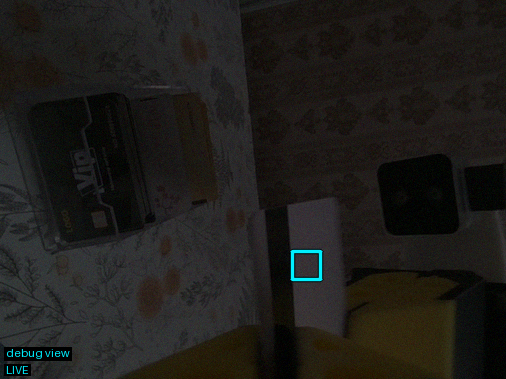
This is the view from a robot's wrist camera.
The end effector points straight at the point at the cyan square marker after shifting 0.8 cm to the right and 1.5 cm up.
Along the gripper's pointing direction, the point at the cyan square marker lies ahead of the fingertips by 1.3 cm.
